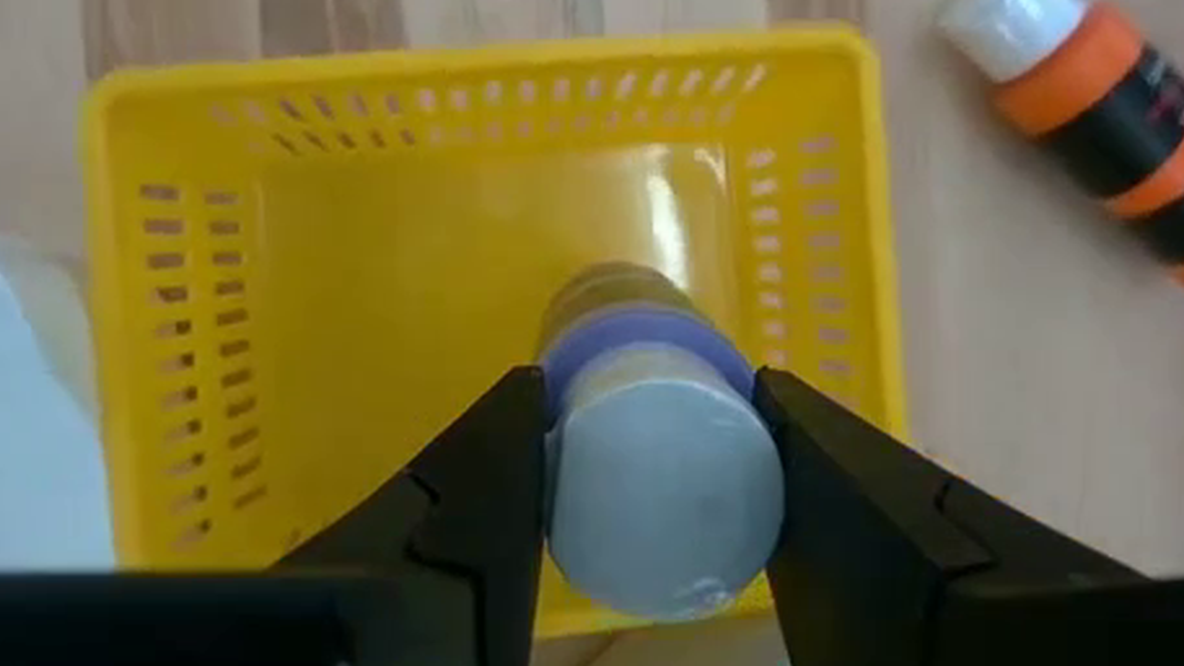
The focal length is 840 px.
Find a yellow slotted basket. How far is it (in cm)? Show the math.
Position in the image: (185, 180)
Opposite edges: (95, 326), (893, 263)
Size in pixels = √((893 − 95)² + (326 − 263)²) = 800 px
Real size ≈ 15.3 cm
Distance from the camera = focal length × real size / size in pixels = 840 × 15.3 / 800 = 16.1 cm
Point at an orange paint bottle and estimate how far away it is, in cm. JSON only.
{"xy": [1128, 112], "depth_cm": 20.0}
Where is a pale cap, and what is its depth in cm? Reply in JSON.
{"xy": [661, 504], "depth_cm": 8.9}
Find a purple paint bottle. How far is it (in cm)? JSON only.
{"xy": [636, 345], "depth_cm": 10.4}
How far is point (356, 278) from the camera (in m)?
0.212
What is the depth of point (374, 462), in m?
0.213
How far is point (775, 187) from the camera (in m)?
0.204
